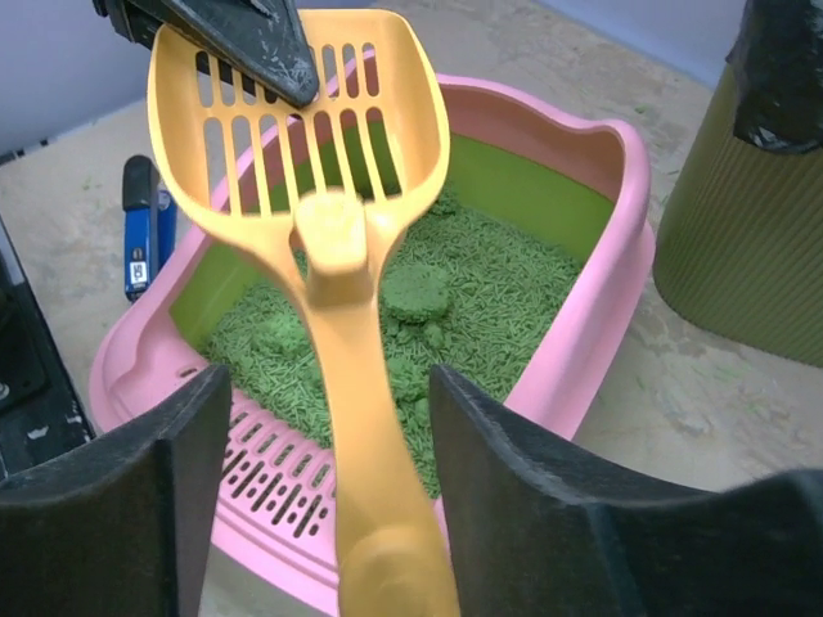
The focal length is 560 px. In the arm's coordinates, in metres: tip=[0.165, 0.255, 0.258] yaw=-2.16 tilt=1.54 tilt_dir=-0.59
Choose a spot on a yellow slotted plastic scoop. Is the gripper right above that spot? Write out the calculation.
Yellow slotted plastic scoop: at (354, 225)
Where the gripper would land: (329, 374)
Gap right in the image ≈ 0.009 m
Gap up in the image ≈ 0.026 m
Image right, in the arm's axes = (cos(yaw), sin(yaw)) = (cos(-2.16), sin(-2.16)) = (-0.556, -0.831)
Image up, in the arm's axes = (-sin(yaw), cos(yaw)) = (0.831, -0.556)
Move = gap right × image right + gap up × image up = 0.009 × (-0.556, -0.831) + 0.026 × (0.831, -0.556) = (0.017, -0.022) m
Goal = tip + move = (0.165, 0.255) + (0.017, -0.022) = (0.182, 0.233) m
Length of the move = √(0.017² + (-0.022)²) = 0.028 m
Lined up (within 0.02 m)? 0.028 ≥ 0.02, so no
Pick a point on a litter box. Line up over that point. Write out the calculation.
Litter box: at (551, 170)
Where the gripper would land: (329, 374)
Gap right in the image ≈ 0.146 m
Gap up in the image ≈ 0.256 m
Image right, in the arm's axes = (cos(yaw), sin(yaw)) = (cos(-2.16), sin(-2.16)) = (-0.556, -0.831)
Image up, in the arm's axes = (-sin(yaw), cos(yaw)) = (0.831, -0.556)
Move = gap right × image right + gap up × image up = 0.146 × (-0.556, -0.831) + 0.256 × (0.831, -0.556) = (0.132, -0.264) m
Goal = tip + move = (0.165, 0.255) + (0.132, -0.264) = (0.297, -0.009) m
Length of the move = √(0.132² + (-0.264)²) = 0.295 m
Already lined up (within 0.02 m)? 0.295 ≥ 0.02, so no
